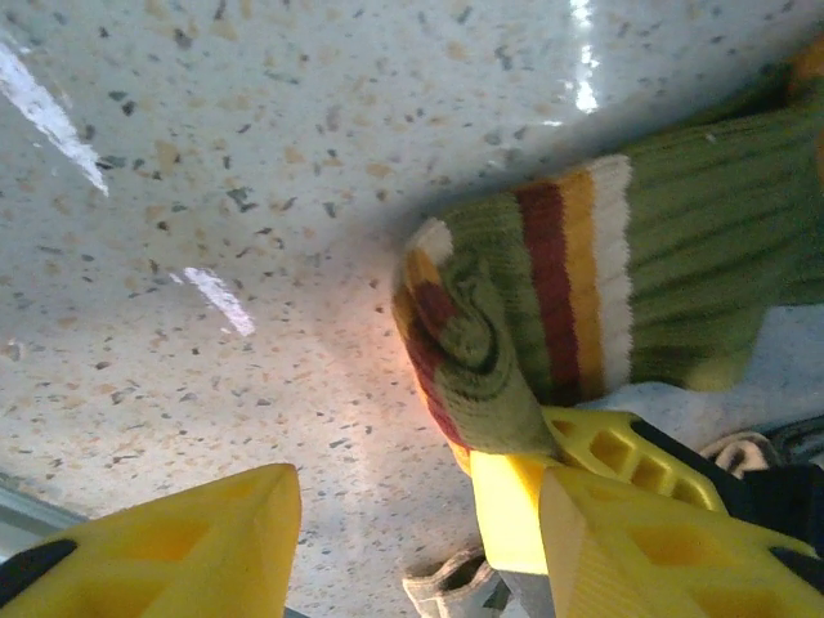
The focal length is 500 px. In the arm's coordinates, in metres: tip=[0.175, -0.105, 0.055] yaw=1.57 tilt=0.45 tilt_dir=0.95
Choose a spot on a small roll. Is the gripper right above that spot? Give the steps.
Small roll: at (470, 348)
Where the gripper would land: (352, 329)
Error right in the picture ≈ 0.020 m
Error up in the picture ≈ 0.010 m (as if seen from straight overhead; perspective puts the point's pixel below the landing spot)
Picture right, in the arm's axes = (cos(yaw), sin(yaw)) = (cos(1.57), sin(1.57)) = (0.001, 1.000)
Picture up, in the arm's axes = (-sin(yaw), cos(yaw)) = (-1.000, 0.001)
Move = error right × picture right + error up × picture up = 0.020 × (0.001, 1.000) + 0.010 × (-1.000, 0.001) = (-0.010, 0.020) m
New position = tip + move = (0.175, -0.105) + (-0.010, 0.020) = (0.165, -0.085) m
Distance to move = √((-0.010)² + 0.020²) = 0.022 m
Lined up (within 0.02 m)? 0.022 ≥ 0.02, so no
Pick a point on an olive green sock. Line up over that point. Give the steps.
Olive green sock: at (670, 258)
Where the gripper would land: (352, 329)
Error right in the picture ≈ 0.084 m
Error up in the picture ≈ 0.009 m
Picture right, in the arm's axes = (cos(yaw), sin(yaw)) = (cos(1.57), sin(1.57)) = (0.001, 1.000)
Picture up, in the arm's axes = (-sin(yaw), cos(yaw)) = (-1.000, 0.001)
Move = error right × picture right + error up × picture up = 0.084 × (0.001, 1.000) + 0.009 × (-1.000, 0.001) = (-0.009, 0.084) m
New position = tip + move = (0.175, -0.105) + (-0.009, 0.084) = (0.166, -0.021) m
Distance to move = √((-0.009)² + 0.084²) = 0.084 m
Lined up before the move (within 0.02 m)? 0.084 ≥ 0.02, so no
